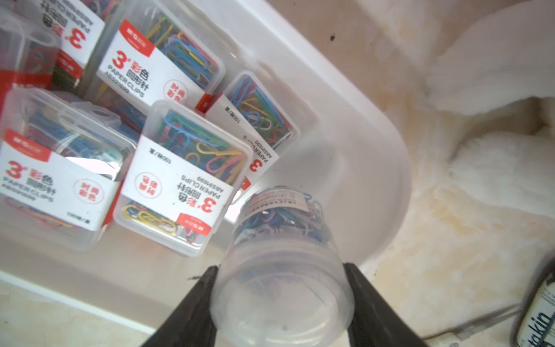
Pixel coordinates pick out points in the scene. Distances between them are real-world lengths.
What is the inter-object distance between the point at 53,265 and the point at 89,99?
0.086 metres

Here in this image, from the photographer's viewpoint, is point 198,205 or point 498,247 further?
point 498,247

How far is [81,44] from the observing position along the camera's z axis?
0.099 meters

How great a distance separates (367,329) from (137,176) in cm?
11.9

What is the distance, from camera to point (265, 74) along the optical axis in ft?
0.433

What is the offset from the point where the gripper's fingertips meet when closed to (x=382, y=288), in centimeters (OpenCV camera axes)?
(11.0, 6.8, 11.4)

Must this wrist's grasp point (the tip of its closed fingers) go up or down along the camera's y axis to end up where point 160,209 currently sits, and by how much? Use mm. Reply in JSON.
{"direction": "up", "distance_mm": 31}

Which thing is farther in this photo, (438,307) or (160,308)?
(438,307)

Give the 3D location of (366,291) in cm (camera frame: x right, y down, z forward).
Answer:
(3.3, 4.3, 7.5)

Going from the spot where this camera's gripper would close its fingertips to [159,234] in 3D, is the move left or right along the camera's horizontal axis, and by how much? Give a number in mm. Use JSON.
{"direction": "left", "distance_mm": 68}

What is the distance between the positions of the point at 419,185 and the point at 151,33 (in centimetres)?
21.9

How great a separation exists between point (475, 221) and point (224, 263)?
0.786ft

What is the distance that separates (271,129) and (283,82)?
0.035 meters

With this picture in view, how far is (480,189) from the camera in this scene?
0.490 feet

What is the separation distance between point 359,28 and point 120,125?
0.159 metres

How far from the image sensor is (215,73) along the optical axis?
0.109m

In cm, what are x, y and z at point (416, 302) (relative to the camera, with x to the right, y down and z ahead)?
(15.4, 13.9, 21.9)

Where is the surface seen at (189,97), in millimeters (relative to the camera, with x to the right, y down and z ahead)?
(-51, -39, 111)

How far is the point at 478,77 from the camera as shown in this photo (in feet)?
0.380

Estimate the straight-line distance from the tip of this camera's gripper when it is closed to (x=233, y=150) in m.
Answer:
0.068

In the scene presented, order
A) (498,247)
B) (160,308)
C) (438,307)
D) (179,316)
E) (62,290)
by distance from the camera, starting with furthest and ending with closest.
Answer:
(438,307)
(498,247)
(160,308)
(62,290)
(179,316)

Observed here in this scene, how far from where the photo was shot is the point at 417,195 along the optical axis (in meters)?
0.174

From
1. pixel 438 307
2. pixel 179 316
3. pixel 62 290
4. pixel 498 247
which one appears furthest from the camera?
pixel 438 307

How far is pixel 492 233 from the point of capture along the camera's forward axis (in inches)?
7.63

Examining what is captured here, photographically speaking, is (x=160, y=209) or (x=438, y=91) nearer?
(x=160, y=209)

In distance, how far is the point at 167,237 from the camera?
0.110 metres

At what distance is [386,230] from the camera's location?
10.6cm
